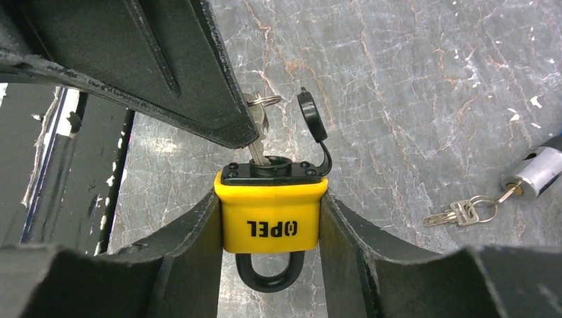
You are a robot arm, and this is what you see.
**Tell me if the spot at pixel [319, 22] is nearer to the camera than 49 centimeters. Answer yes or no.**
Yes.

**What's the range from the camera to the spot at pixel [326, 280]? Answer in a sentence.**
The z-distance from the camera to the spot at pixel [326, 280] is 11.5 centimeters.

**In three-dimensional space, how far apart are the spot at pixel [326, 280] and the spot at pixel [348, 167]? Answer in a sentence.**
The real-world distance between the spot at pixel [326, 280] and the spot at pixel [348, 167] is approximately 14.2 centimeters.

